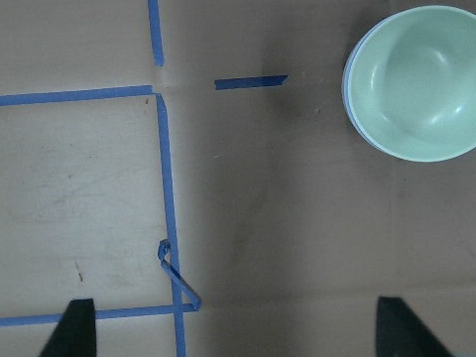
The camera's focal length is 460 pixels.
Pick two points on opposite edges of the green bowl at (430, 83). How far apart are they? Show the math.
Actual span ≈ 13.9 cm
Opposite edges: (428, 6), (428, 162)
Span in pixels = 162 − 6 = 156 px
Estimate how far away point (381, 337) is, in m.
0.141
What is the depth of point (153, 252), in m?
0.492
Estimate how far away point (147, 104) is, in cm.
46.9
